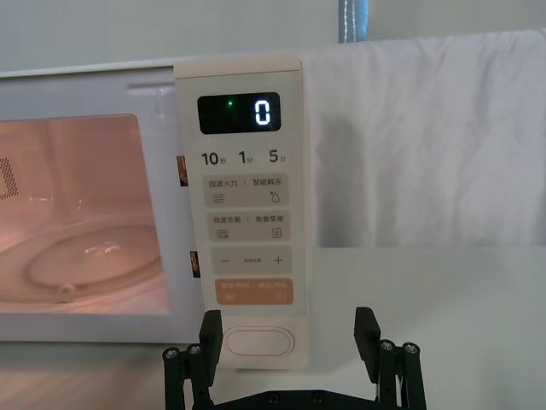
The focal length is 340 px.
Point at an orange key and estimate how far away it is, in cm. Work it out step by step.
Pixel: (246, 292)
Edges: (216, 292), (293, 291)
Span in the image = √((293 - 216)² + (292 - 291)²) = 77 px
True span ≈ 5.9 cm
Distance from the camera = focal length × true span / span in the image = 340 × 5.9 / 77 = 26.1 cm
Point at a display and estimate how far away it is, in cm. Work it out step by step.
Pixel: (240, 114)
Edges: (198, 115), (280, 111)
Span in the image = √((280 - 198)² + (115 - 111)²) = 82 px
True span ≈ 5.3 cm
Distance from the camera = focal length × true span / span in the image = 340 × 5.3 / 82 = 22.0 cm
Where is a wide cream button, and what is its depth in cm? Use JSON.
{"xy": [258, 341], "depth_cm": 27.0}
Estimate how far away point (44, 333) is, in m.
0.318
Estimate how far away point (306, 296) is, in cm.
25.4
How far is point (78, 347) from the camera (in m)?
0.329
